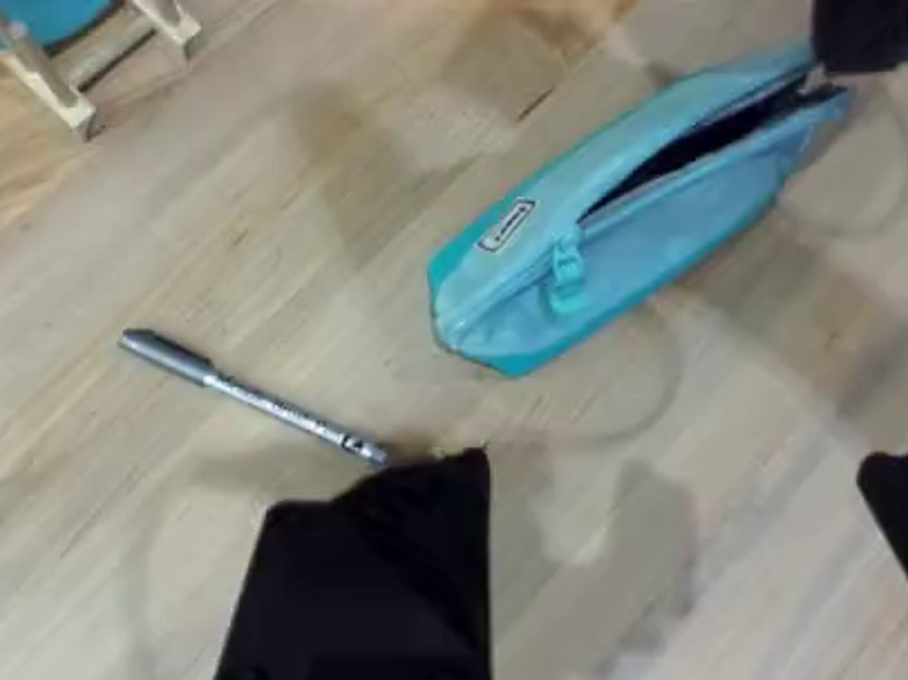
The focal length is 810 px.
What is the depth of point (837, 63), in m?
0.344
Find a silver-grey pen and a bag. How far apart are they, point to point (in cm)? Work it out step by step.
Silver-grey pen: pixel (177, 359), depth ≈ 39.6 cm
Bag: pixel (669, 180), depth ≈ 34.8 cm
Difference across the image ≈ 24.0 cm
Depth difference = 39.6 − 34.8 = 4.8 cm
Total distance = √(difference across the image² + depth difference²) = √(24.0² + 4.8²) = 24.5 cm
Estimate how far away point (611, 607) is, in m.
0.418
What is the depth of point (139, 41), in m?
0.425
